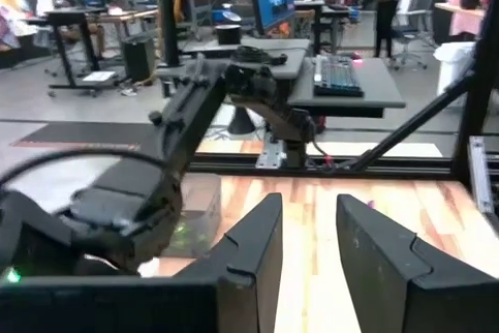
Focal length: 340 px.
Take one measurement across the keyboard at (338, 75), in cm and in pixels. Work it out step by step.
Physical size ~ 13.7 cm
Endpoints: (314, 75), (354, 76)
Size in pixels = sqrt((354 - 314)**2 + (76 - 75)**2) = 40 px
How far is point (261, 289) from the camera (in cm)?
6.1
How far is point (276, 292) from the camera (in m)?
0.088
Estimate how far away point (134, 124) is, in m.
3.296
